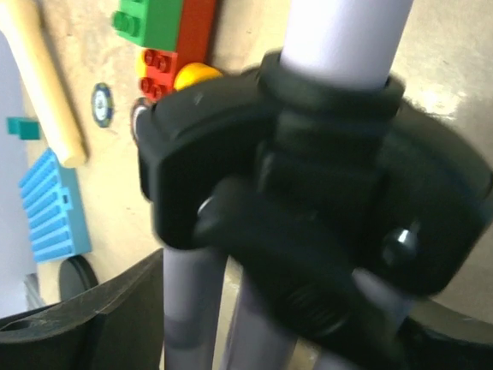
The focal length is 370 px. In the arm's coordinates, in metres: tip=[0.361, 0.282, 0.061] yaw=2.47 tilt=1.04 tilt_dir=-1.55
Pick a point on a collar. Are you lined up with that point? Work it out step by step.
Collar: pixel (319, 171)
Going straight down, the gripper lands at: (323, 258)
Error right in the image ≈ 0.072 m
Error up in the image ≈ 0.039 m
Image right, in the arm's axes = (cos(yaw), sin(yaw)) = (cos(2.47), sin(2.47)) = (-0.783, 0.622)
Image up, in the arm's axes = (-sin(yaw), cos(yaw)) = (-0.622, -0.783)
Move = error right × image right + error up × image up = 0.072 × (-0.783, 0.622) + 0.039 × (-0.622, -0.783) = (-0.081, 0.014) m
Target = tip + move = (0.361, 0.282) + (-0.081, 0.014) = (0.280, 0.296) m
Length of the move = √((-0.081)² + 0.014²) = 0.082 m
Lined up (within 0.02 m)? 0.082 ≥ 0.02, so no
